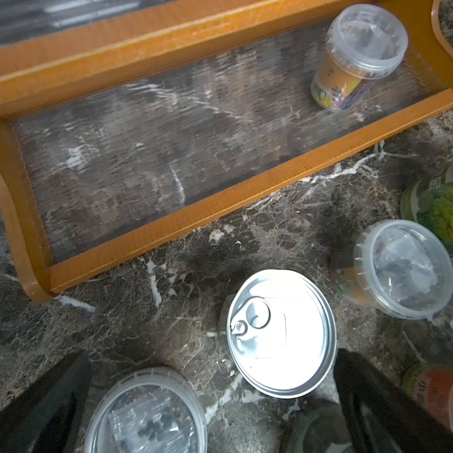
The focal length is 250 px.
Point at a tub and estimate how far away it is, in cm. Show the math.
Pixel: (147, 415)
Edges: (94, 409), (203, 409)
Apparent span = 203 − 94 = 109 px
True span ≈ 6.2 cm
Depth = focal length × true span ÷ apparent span = 250 × 6.2 ÷ 109 = 14.2 cm
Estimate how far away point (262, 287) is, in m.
0.18
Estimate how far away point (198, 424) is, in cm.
14.5
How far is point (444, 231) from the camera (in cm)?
23.1
